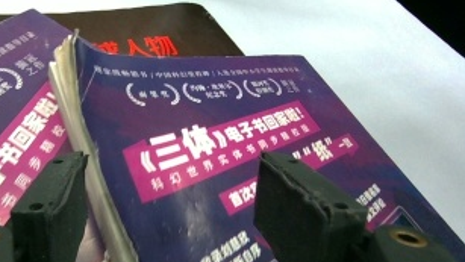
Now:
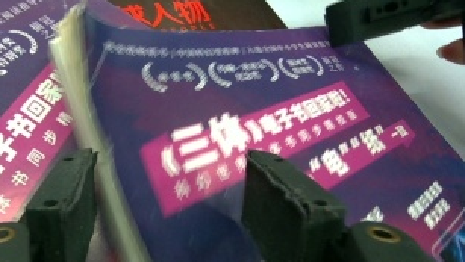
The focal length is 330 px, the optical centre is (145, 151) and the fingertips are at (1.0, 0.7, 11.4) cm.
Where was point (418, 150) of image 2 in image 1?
[361, 159]
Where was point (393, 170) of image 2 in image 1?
[338, 174]
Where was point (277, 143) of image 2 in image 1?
[240, 149]
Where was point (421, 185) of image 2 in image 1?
[362, 187]
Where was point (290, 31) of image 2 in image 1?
[254, 57]
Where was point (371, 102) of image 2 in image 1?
[322, 118]
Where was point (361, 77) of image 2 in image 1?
[313, 98]
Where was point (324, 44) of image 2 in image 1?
[283, 70]
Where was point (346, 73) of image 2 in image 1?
[301, 94]
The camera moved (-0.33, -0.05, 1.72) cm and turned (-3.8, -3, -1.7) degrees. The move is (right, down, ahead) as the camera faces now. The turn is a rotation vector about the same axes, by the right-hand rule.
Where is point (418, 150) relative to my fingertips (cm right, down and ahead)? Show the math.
Same point in image 1: (361, 159)
Lens distortion: small
Corrected for the turn = (361, 159) rotated by (3.8, 3, 1.7) degrees = (387, 144)
Parallax in x = 387 - 418 = -31 px
Pixels from centre = 387 - 145 = 242 px
Depth = (focal length * move right - pixels from centre * move ahead) / parallax = (330 * (-0.33) - 242 * 1.72) / (-31) = (-108.9 - 416.24) / (-31) = -525.14 / (-31) = 16.9 cm
Right of the camera ≈ 14.2 cm
Down from the camera ≈ -0.1 cm
From the fingertips = (right, down, depth) - fingertips = (14.2, -0.1, 16.9) - (1.0, 0.7, 11.4) = (13.2, -0.8, 5.5) cm
Would the fingertips close on that exact spot? no
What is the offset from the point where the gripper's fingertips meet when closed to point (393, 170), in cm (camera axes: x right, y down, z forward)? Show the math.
Same point in image 1: (338, 174)
Lens distortion: small
Corrected for the turn = (338, 174) rotated by (3.8, 3, 1.7) degrees = (361, 159)
Parallax in x = 361 - 393 = -32 px
Pixels from centre = 361 - 145 = 216 px
Depth = (focal length * move right - pixels from centre * move ahead) / parallax = (330 * (-0.33) - 216 * 1.72) / (-32) = (-108.9 - 371.52) / (-32) = -480.42 / (-32) = 15.0 cm
Right of the camera = (x - centre x) * depth / focal length = (393 - 145) * 15.0 / 330 = 11.3 cm
Down from the camera = (y - centre y) * depth / focal length = (170 - 151) * 15.0 / 330 = 0.9 cm
From the fingertips = (right, down, depth) - fingertips = (11.3, 0.9, 15.0) - (1.0, 0.7, 11.4) = (10.3, 0.2, 3.6) cm
Would the fingertips close on that exact spot? no
